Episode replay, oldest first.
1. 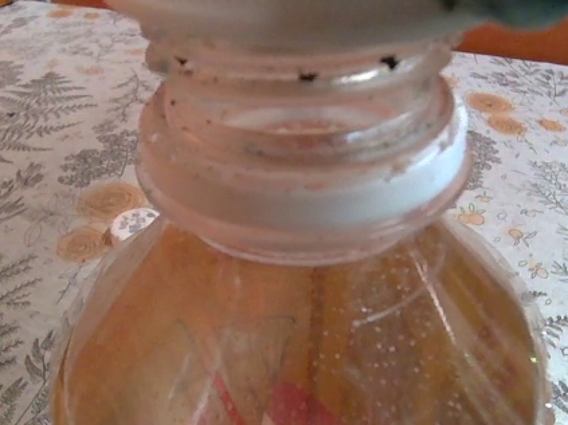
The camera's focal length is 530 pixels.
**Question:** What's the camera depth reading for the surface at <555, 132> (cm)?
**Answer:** approx. 41.8 centimetres

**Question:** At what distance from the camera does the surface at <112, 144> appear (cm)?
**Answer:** approx. 37.7 centimetres

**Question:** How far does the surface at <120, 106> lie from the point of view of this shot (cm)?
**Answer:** approx. 42.5 centimetres

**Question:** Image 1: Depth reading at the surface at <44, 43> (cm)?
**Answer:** approx. 53.4 centimetres

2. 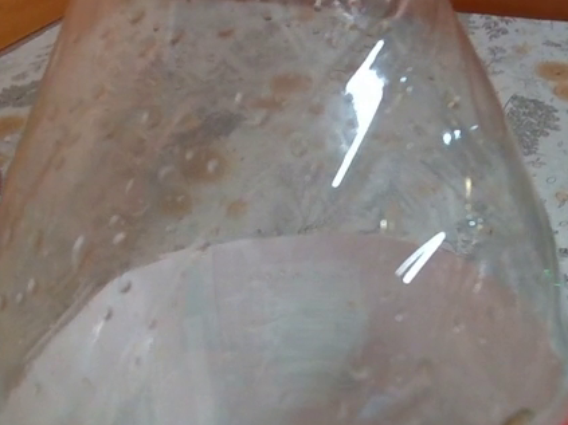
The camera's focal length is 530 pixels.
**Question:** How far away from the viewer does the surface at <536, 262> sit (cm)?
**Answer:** approx. 28.9 centimetres

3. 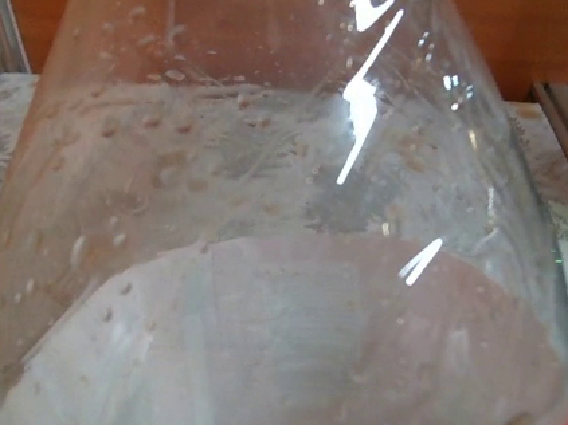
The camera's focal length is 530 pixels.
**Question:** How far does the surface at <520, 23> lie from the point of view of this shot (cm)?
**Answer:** approx. 62.3 centimetres

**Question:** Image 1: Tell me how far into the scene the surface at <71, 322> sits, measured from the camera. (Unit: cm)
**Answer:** approx. 24.3 centimetres

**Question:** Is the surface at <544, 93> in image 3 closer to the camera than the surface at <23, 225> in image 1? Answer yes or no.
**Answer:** no

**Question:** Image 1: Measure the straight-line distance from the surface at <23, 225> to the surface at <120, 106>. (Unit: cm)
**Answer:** approx. 15.7 centimetres

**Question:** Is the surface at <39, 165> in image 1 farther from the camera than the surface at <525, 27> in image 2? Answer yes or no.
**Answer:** no

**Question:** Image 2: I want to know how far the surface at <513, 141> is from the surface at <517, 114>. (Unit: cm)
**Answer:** approx. 4.1 centimetres

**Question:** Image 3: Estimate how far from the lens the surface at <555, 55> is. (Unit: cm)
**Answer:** approx. 63.7 centimetres

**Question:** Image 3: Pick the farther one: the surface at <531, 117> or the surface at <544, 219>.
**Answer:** the surface at <531, 117>

